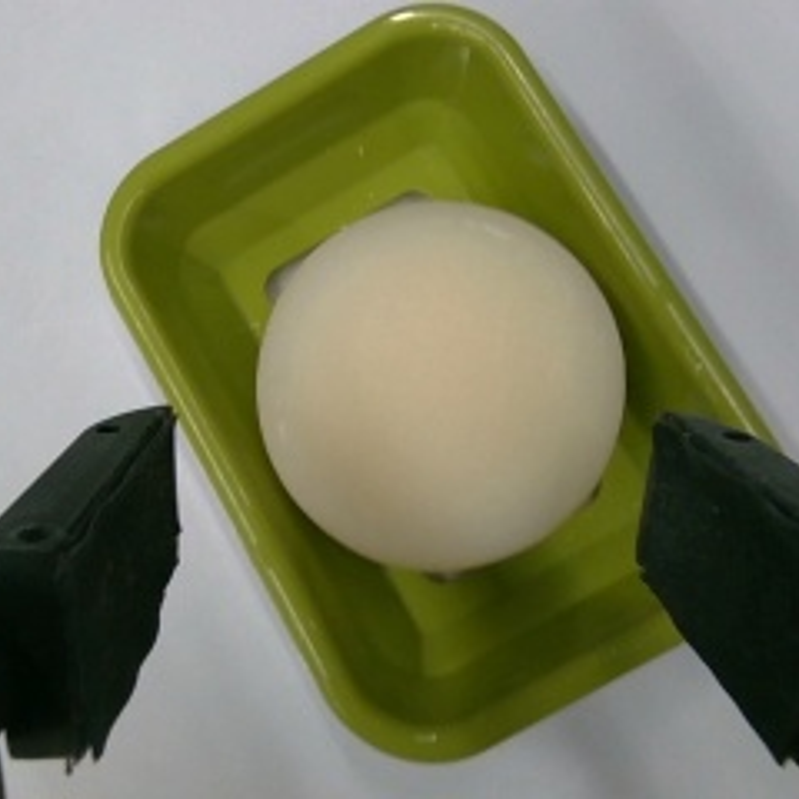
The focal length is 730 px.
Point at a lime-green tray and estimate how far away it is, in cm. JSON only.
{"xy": [414, 111], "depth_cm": 15.6}
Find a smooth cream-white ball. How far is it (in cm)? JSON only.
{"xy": [441, 374], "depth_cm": 11.9}
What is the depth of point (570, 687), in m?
0.127
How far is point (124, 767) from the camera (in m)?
0.168
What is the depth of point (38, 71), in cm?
18.6
